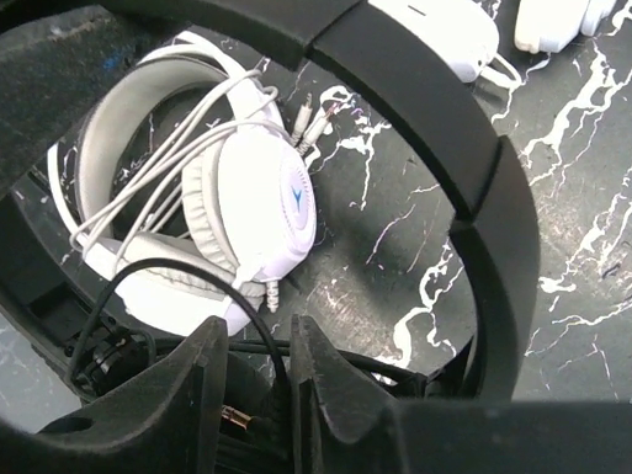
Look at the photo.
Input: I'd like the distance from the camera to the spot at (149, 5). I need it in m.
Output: about 0.077 m
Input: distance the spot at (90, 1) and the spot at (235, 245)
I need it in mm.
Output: about 240 mm
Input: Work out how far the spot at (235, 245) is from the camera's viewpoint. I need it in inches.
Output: about 12.4 in
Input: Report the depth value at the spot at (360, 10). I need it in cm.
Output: about 7.7 cm
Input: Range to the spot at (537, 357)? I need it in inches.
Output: about 14.3 in
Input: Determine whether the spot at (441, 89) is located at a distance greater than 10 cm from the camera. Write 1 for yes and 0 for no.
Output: 0
